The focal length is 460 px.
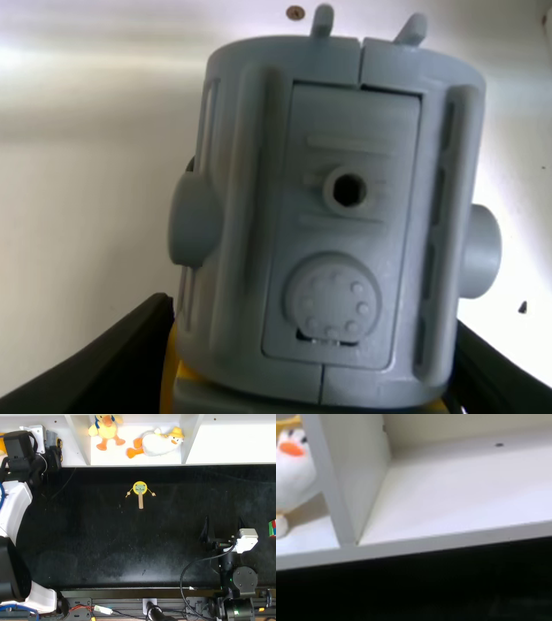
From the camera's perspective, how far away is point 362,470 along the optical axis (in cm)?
36.0

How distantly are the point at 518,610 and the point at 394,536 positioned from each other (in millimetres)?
126

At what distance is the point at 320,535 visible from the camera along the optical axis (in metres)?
0.35

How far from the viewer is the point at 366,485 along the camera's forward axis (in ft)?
1.21

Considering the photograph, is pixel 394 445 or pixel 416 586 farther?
pixel 394 445

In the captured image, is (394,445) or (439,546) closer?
(439,546)

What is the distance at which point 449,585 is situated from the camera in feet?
1.36

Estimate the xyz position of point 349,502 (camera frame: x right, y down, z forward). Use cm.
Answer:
(-4.3, -1.0, 32.3)

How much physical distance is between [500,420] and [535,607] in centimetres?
20.7

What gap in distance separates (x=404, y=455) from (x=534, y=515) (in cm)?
19.5

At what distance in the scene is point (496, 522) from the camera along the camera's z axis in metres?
0.32

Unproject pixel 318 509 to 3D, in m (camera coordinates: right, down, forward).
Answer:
(-0.075, -0.006, 0.380)

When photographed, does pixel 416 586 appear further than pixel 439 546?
Yes

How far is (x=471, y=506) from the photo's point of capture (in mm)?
345

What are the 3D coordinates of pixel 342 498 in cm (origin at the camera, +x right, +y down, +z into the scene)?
(-4.6, -1.3, 31.2)

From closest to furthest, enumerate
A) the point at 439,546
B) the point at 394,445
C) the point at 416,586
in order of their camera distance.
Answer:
the point at 439,546 < the point at 416,586 < the point at 394,445

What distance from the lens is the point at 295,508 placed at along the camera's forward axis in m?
0.36

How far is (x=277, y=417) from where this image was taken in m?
0.46

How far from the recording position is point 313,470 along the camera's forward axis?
13.52 inches

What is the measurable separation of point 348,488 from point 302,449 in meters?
0.05

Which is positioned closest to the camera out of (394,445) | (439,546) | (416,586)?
(439,546)

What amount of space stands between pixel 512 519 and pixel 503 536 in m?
0.01

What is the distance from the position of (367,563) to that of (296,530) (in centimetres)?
6.0
